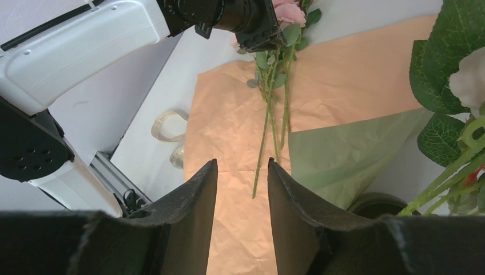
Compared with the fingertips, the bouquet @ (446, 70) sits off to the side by four inches to the right.
